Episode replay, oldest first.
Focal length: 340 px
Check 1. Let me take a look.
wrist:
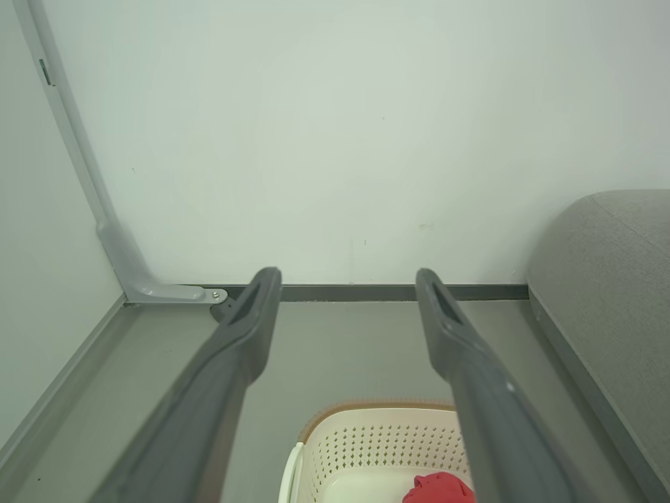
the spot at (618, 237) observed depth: 53.4 cm
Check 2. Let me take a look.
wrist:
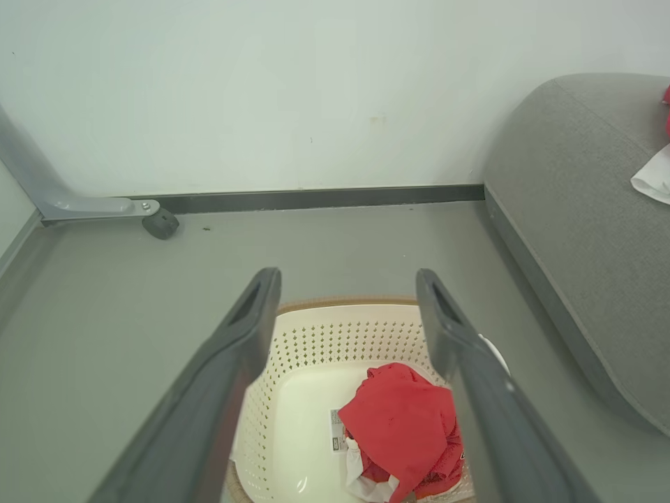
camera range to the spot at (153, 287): 63.5 cm
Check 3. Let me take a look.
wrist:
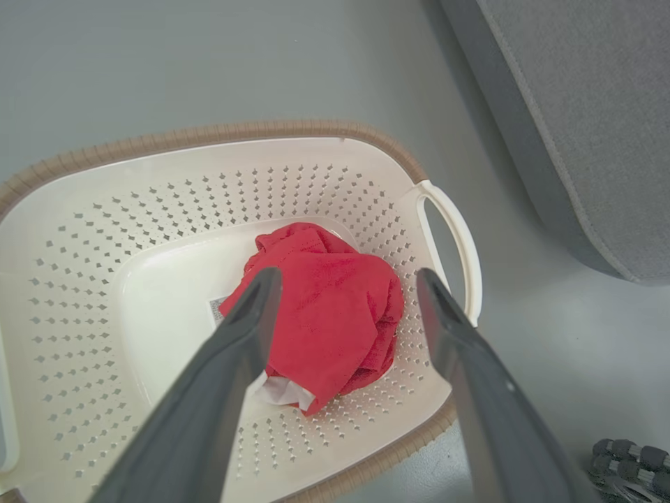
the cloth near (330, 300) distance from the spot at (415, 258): 7.9 cm
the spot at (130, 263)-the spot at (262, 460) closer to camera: the spot at (262, 460)
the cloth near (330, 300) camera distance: 28.6 cm
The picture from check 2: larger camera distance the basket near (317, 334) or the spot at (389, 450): the basket near (317, 334)
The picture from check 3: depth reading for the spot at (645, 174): 27.3 cm
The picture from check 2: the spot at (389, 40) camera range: 57.0 cm
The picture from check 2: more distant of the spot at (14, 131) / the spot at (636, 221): the spot at (14, 131)
